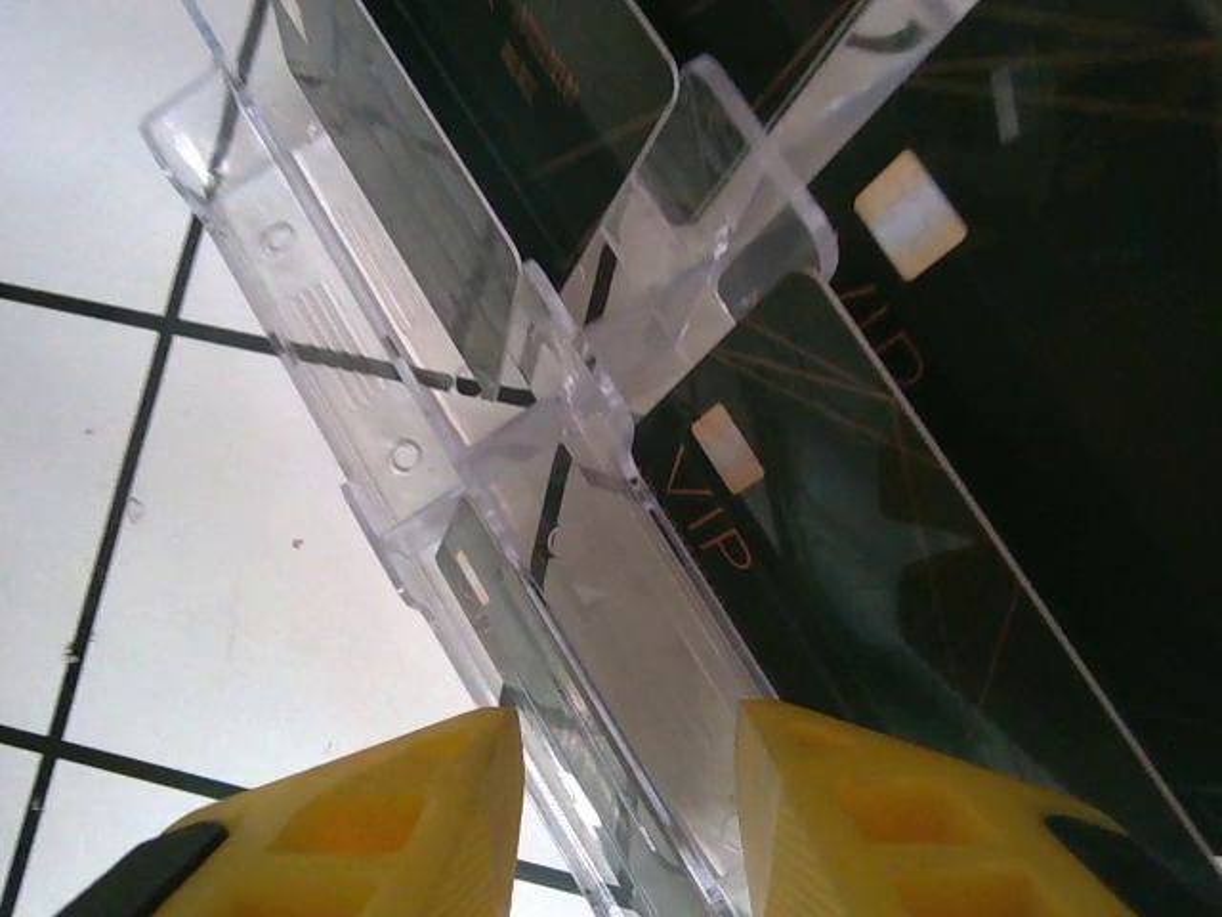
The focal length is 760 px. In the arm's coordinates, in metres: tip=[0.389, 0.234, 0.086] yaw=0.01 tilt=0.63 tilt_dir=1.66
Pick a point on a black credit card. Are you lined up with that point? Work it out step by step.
Black credit card: at (1024, 209)
Going straight down, the gripper lands at: (642, 685)
Offset right in the image ~ 0.041 m
Offset up in the image ~ 0.054 m
Image right, in the arm's axes = (cos(yaw), sin(yaw)) = (cos(0.01), sin(0.01)) = (1.000, 0.010)
Image up, in the arm's axes = (-sin(yaw), cos(yaw)) = (-0.010, 1.000)
Move = offset right * image right + offset up * image up = 0.041 * (1.000, 0.010) + 0.054 * (-0.010, 1.000) = (0.040, 0.054) m
Target = tip + move = (0.389, 0.234) + (0.040, 0.054) = (0.429, 0.288) m
Length of the move = sqrt(0.040**2 + 0.054**2) = 0.067 m
Lined up (within 0.02 m)? 0.067 >= 0.02, so no
